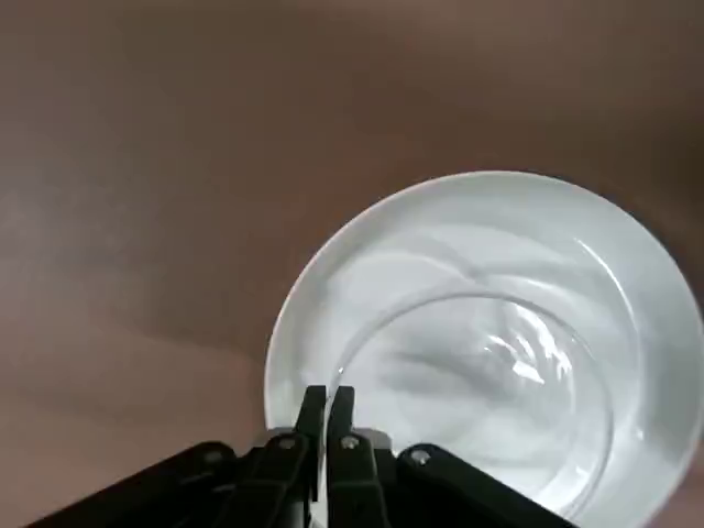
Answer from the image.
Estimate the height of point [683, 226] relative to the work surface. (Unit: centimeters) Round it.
0

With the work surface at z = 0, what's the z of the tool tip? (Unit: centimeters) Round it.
4

